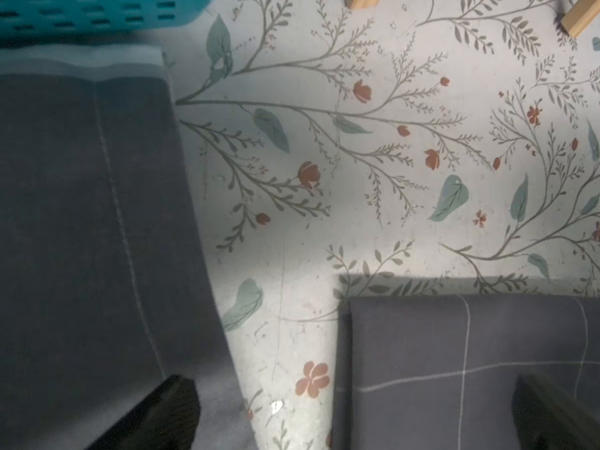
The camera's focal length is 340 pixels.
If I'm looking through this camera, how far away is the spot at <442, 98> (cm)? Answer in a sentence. The image puts the spot at <442, 98> at a depth of 18.7 cm.
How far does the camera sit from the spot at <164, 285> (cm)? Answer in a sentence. Relative to the camera, the spot at <164, 285> sits at a depth of 11.8 cm.
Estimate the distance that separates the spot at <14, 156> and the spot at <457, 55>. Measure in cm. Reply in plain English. Straight-line distance, the spot at <14, 156> to the spot at <457, 55>: 21.1 cm.
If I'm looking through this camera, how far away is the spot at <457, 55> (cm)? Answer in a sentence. Seen from the camera, the spot at <457, 55> lies at a depth of 19.0 cm.
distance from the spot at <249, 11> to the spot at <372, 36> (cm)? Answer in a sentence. The 3D distance between the spot at <249, 11> and the spot at <372, 36> comes to 6.5 cm.
